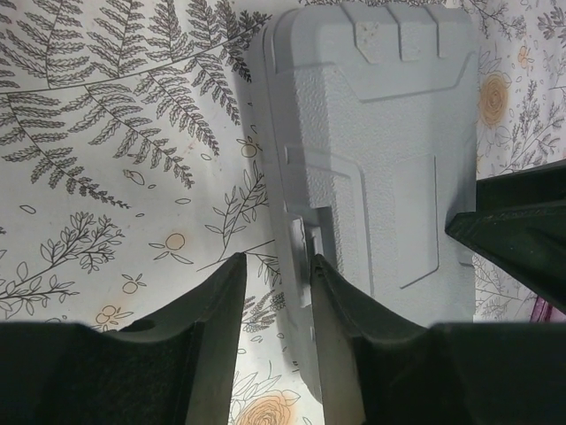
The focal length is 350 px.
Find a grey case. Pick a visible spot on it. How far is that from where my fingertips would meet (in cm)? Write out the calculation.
Where the fingertips would meet: pixel (276, 260), depth ~ 14.9 cm
Grey case: pixel (364, 92), depth ~ 13.8 cm
Forward = object depth - fingertip depth = 13.8 - 14.9 = -1.1 cm
Right of the fingertips ~ 3.6 cm
Down from the fingertips ~ -6.9 cm
Straight-line distance = sqrt(forward**2 + right**2 + down**2) = sqrt((-1.1)**2 + 3.6**2 + (-6.9)**2) = 7.9 cm
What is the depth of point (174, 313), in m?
0.082
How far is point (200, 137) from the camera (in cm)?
15.6
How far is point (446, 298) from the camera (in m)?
0.194
